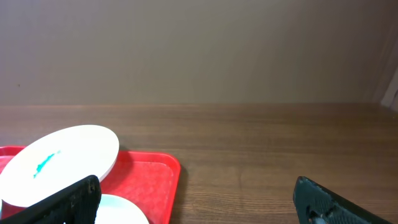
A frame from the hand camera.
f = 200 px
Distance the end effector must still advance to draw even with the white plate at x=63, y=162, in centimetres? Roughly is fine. 23
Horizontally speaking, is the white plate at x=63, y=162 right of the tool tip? No.
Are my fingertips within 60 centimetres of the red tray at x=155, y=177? Yes.
